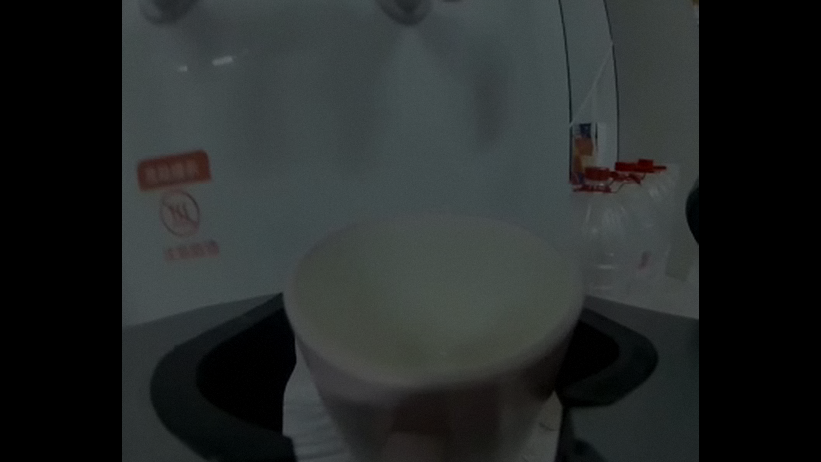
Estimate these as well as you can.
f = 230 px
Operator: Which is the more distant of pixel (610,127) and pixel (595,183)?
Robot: That would be pixel (610,127).
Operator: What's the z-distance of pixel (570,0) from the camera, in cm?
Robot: Estimated at 68.7 centimetres.
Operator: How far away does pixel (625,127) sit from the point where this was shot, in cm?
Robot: 74.4 centimetres from the camera.
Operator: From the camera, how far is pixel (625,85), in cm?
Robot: Roughly 67.2 centimetres from the viewpoint.
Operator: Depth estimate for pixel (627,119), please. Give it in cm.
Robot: Its depth is about 72.5 centimetres.
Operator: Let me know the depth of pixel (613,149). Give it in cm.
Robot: It's 80.0 centimetres away.
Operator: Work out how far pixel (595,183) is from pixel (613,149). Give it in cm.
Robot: It comes to 64.0 centimetres.
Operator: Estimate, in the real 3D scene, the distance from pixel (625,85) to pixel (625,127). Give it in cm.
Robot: Looks like 19.5 centimetres.
